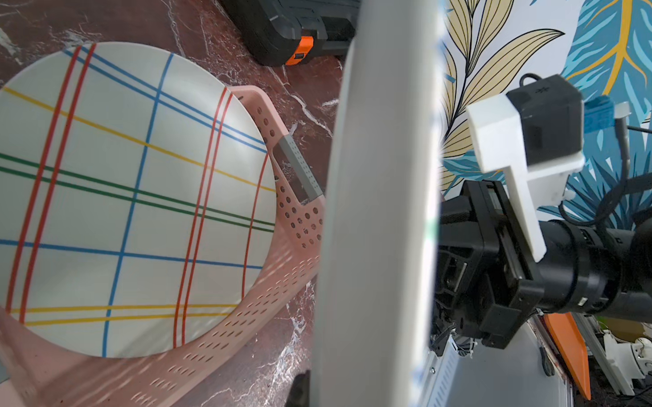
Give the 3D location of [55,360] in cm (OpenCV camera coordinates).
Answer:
(-20.9, 11.3, 22.3)

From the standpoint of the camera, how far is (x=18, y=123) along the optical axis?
0.645 ft

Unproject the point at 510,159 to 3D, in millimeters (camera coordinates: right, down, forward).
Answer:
(95, -21, 157)

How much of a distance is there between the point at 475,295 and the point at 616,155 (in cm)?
64.0

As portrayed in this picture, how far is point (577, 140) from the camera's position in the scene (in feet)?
0.482

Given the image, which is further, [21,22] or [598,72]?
[598,72]

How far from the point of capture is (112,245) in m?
0.241

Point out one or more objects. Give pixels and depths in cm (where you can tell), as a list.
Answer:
- pink perforated basket (172, 388): 20.9 cm
- plate (380, 226)

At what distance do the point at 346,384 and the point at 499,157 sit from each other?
141 mm

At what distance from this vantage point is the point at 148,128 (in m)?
0.264

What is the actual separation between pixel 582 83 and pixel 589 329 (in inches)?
36.40

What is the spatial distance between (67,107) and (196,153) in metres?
0.102

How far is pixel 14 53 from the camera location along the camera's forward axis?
0.931 ft

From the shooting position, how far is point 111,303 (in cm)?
24.0

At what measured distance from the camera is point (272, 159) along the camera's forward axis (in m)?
0.376

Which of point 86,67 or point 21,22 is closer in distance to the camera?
point 86,67

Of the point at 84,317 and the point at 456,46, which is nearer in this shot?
the point at 84,317

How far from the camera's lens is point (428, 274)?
0.052 m
